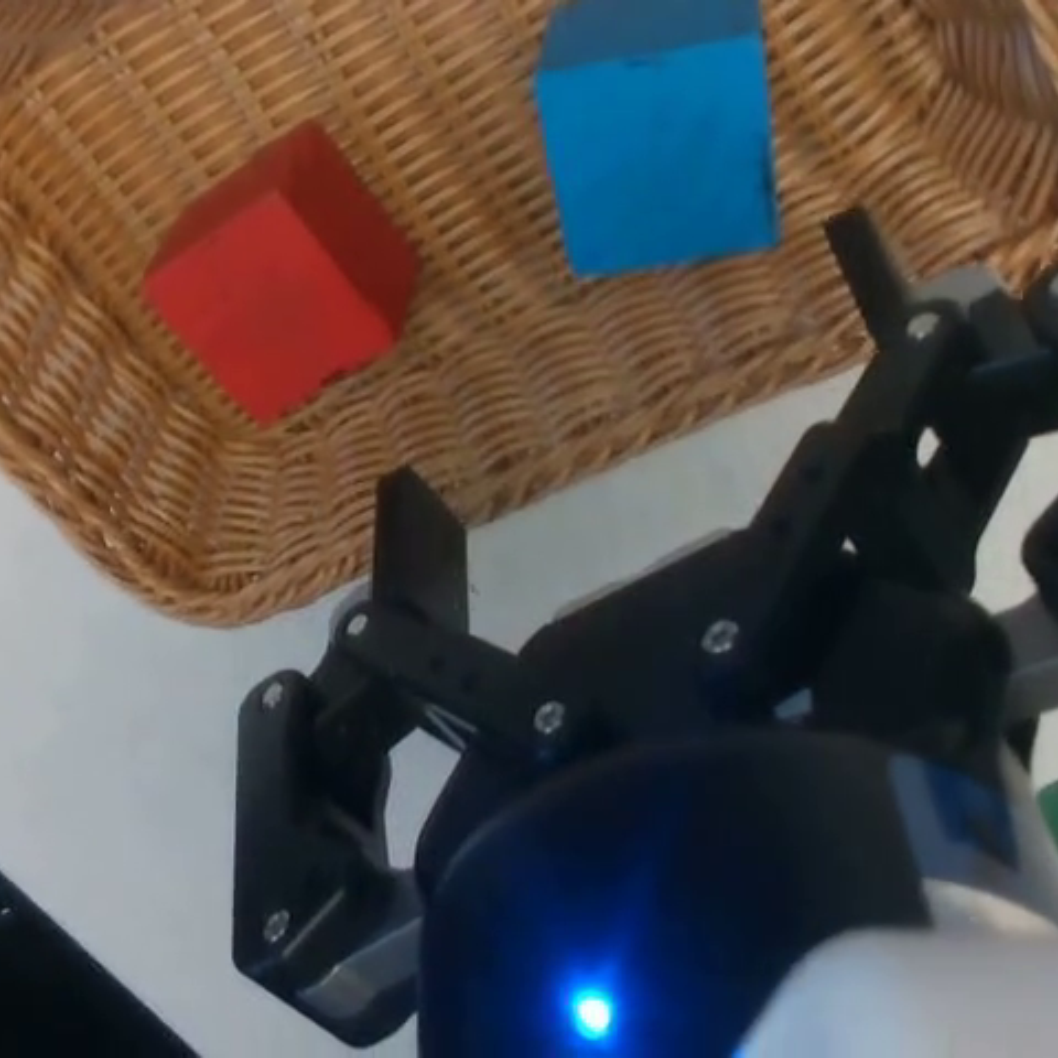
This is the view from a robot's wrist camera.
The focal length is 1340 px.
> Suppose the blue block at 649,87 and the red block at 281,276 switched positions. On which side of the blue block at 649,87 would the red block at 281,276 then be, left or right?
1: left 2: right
2
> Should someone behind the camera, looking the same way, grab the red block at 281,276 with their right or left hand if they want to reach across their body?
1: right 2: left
1
